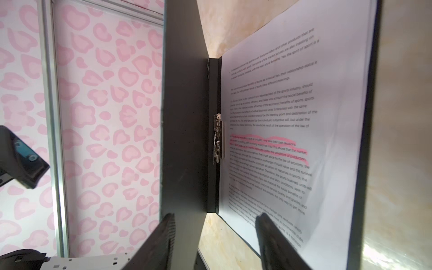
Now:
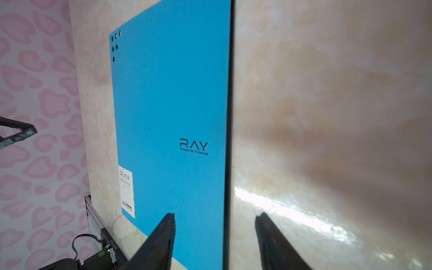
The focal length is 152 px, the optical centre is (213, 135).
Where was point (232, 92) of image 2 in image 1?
[374, 92]
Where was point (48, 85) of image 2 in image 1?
[155, 103]
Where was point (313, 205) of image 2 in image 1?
out of view
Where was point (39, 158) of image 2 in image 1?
[145, 157]
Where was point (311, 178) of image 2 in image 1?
out of view
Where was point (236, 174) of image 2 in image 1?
[377, 198]
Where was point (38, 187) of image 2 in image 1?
[142, 179]
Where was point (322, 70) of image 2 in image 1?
out of view
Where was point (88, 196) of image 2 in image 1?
hidden
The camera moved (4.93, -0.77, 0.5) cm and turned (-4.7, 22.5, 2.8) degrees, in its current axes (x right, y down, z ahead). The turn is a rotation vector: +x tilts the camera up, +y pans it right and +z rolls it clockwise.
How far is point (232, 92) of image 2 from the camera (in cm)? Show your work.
In image 1: (374, 92)
Lens distortion: small
With the camera's turn undone = (374, 92) rotated by (4.7, -22.5, -2.8) degrees = (281, 86)
Shift in x = 281 - 232 = 49 px
Pixels from centre = 281 - 213 = 68 px
Depth = (focal length * move right - pixels from centre * move ahead) / shift = (152 * 4.93 - 68 * 0.5) / 49 = (749.36 - 34) / 49 = 715.36 / 49 = 14.6 cm
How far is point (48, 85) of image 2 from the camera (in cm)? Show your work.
In image 1: (155, 103)
Lens distortion: small
With the camera's turn undone = (155, 103) rotated by (4.7, -22.5, -2.8) degrees = (64, 84)
Shift in x = 64 - 48 = 16 px
Pixels from centre = 64 - 213 = -149 px
Depth = (focal length * move right - pixels from centre * move ahead) / shift = (152 * 4.93 - (-149) * 0.5) / 16 = (749.36 - (-74.5)) / 16 = 823.86 / 16 = 51.5 cm
